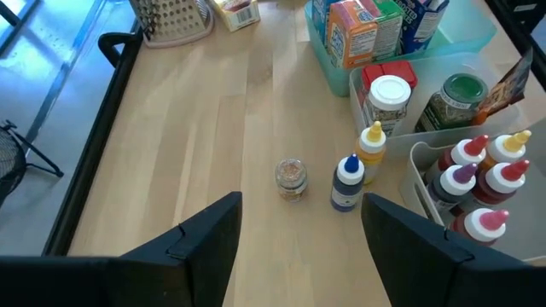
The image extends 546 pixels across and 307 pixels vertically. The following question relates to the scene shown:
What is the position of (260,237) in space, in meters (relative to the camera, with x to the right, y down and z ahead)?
(-0.019, 0.105, 0.358)

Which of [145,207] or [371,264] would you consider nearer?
[371,264]

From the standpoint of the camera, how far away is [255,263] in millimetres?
343

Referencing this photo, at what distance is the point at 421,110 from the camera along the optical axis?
16.76 inches

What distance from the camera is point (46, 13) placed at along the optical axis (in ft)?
7.99

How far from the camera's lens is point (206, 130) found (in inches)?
17.98

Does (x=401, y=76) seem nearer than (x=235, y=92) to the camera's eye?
Yes

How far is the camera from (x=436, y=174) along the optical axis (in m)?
0.32

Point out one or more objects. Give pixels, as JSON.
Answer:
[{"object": "small glass spice jar", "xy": [291, 177]}]

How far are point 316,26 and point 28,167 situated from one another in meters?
1.84

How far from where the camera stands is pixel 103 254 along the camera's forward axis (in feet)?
1.21

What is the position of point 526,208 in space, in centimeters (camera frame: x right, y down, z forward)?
(30.8, 6.4, 33.5)

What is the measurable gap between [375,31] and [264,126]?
20.9 centimetres

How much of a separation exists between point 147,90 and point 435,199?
501mm

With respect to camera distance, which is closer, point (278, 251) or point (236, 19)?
point (278, 251)

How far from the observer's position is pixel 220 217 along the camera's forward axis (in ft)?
0.26

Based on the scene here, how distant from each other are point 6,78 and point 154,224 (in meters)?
2.52

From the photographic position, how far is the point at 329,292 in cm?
31.8
